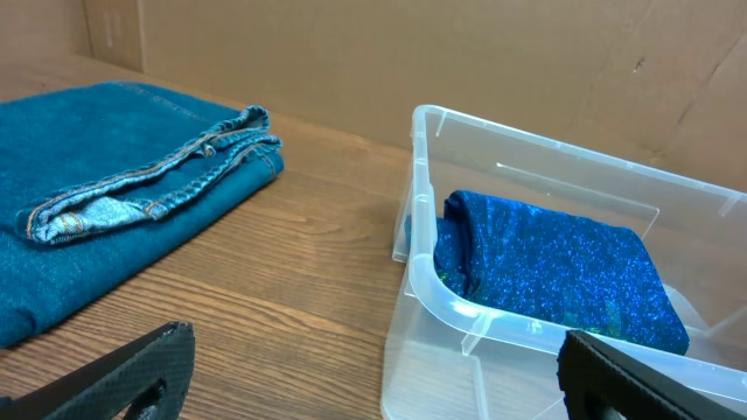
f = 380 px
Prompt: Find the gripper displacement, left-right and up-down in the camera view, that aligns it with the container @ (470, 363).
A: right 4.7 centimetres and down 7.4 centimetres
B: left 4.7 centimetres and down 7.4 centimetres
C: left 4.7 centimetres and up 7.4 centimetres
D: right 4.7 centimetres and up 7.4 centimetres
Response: A

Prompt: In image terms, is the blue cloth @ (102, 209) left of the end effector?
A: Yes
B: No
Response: A

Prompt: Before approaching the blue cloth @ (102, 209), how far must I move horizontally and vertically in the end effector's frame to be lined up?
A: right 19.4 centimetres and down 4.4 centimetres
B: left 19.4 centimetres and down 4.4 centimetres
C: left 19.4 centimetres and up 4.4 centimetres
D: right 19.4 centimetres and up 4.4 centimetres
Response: B

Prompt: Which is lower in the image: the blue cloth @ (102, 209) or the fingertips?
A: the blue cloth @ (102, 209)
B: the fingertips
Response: B

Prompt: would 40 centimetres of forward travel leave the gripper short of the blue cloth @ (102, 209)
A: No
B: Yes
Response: A

